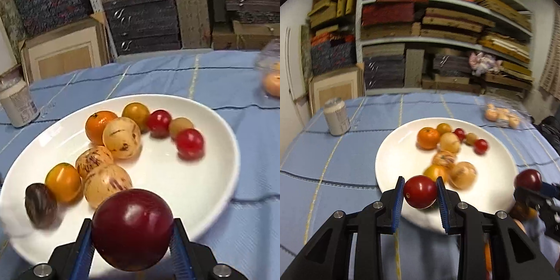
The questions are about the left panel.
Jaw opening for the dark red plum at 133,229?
~3.7 cm.

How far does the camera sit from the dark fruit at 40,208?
~20.7 cm.

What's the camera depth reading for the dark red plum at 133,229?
~10.1 cm.

